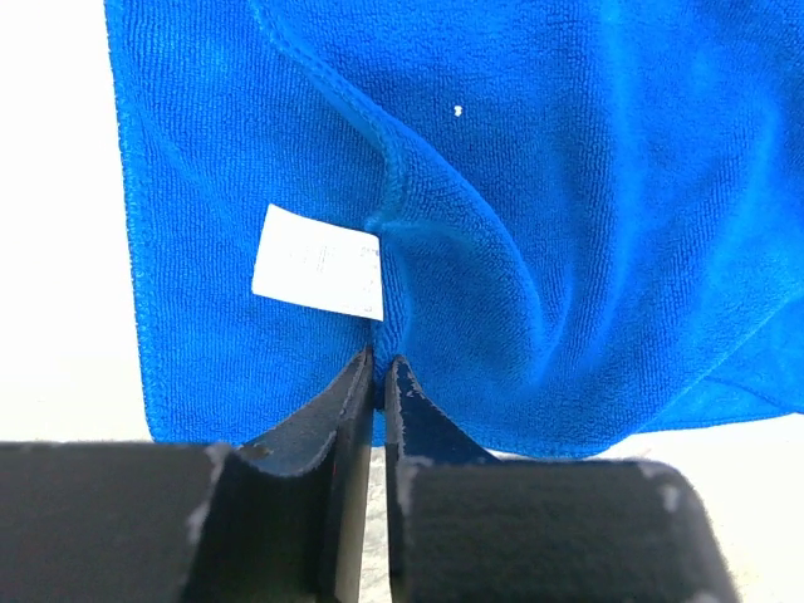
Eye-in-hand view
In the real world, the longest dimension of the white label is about 3.7 cm.
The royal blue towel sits 16.3 cm from the camera.
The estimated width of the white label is 2.6 cm.
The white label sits 14.9 cm from the camera.
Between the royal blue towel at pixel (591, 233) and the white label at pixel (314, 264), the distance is 9.1 cm.
